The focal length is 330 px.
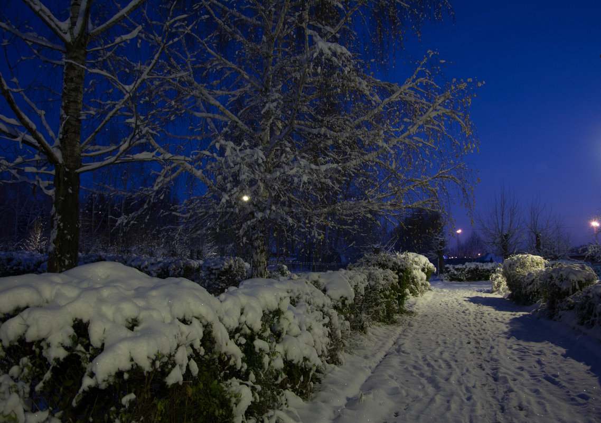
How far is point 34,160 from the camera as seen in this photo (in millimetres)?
3711

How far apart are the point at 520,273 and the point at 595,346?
766 cm

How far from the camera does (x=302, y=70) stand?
4699 millimetres

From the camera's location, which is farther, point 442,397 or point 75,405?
point 442,397

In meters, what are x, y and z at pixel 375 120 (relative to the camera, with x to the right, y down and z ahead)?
(1.46, -1.78, 6.35)

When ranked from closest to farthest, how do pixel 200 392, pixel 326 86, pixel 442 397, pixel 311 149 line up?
pixel 200 392, pixel 442 397, pixel 326 86, pixel 311 149

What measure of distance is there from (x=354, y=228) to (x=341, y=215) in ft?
2.04

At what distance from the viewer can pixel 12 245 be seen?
1041 inches

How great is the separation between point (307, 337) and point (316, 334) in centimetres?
27

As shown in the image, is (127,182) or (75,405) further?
(127,182)

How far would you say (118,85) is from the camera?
3.78 metres

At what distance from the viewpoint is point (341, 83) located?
5.02 m

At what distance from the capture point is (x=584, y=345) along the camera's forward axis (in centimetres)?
520

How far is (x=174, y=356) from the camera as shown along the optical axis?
208cm

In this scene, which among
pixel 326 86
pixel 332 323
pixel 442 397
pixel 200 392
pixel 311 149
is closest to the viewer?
pixel 200 392

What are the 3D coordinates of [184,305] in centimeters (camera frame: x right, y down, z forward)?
(-83, 67, 234)

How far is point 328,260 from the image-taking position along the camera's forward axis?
45.8 ft

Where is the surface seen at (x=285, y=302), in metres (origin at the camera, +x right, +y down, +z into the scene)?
(-0.16, 0.94, 3.36)

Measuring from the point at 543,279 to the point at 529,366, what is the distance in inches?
169

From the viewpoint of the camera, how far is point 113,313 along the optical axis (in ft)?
6.81

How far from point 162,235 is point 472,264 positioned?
21575mm

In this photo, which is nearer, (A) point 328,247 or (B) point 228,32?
(B) point 228,32

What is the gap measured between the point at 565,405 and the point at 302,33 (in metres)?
6.80
